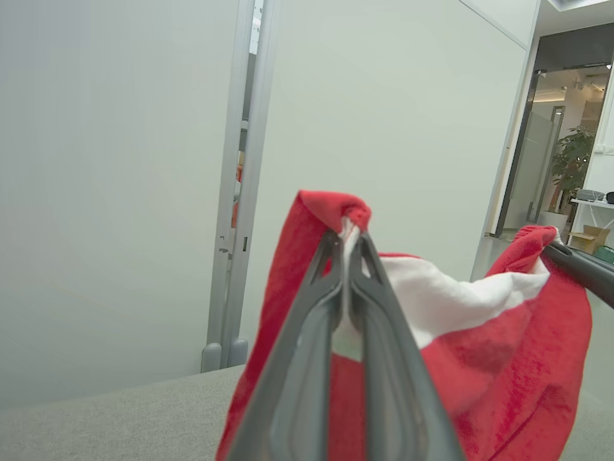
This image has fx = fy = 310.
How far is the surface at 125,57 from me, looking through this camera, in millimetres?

around 549 millimetres

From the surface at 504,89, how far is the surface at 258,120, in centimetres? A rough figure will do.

around 96 centimetres

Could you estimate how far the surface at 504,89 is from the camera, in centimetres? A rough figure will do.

around 106 centimetres

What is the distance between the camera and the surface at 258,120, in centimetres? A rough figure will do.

around 69 centimetres

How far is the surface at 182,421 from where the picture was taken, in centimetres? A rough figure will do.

around 39 centimetres

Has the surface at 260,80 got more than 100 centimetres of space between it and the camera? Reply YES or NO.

NO

